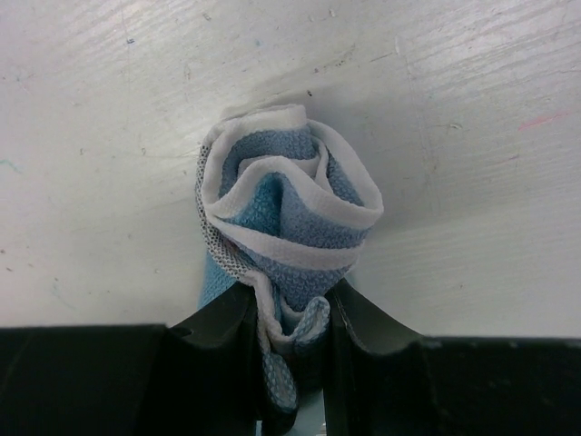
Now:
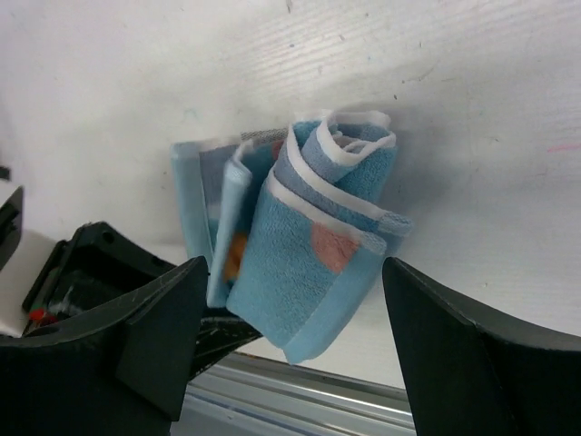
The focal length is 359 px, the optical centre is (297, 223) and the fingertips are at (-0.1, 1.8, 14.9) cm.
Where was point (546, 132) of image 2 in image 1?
[516, 106]
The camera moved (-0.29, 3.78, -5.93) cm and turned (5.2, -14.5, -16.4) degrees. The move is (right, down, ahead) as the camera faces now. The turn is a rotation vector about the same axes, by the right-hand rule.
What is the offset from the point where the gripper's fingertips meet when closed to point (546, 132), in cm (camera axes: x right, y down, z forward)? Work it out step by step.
In image 1: (516, 106)
Lens distortion: small
Corrected for the turn = (516, 106) rotated by (-5.2, 14.5, 16.4) degrees = (687, 213)
Shift in x = 687 - 546 = 141 px
Pixels from centre = 687 - 297 = 390 px
Depth = (focal length * move right - pixels from centre * move ahead) / shift = (359 * (-0.29) - 390 * (-5.93)) / 141 = (-104.11 - (-2312.7)) / 141 = 2208.59 / 141 = 15.7 cm
Right of the camera ~ 11.1 cm
Down from the camera ~ -4.1 cm
From the fingertips = (right, down, depth) - fingertips = (11.1, -4.1, 15.7) - (-0.1, 1.8, 14.9) = (11.2, -5.9, 0.8) cm
Would the fingertips close on that exact spot? no
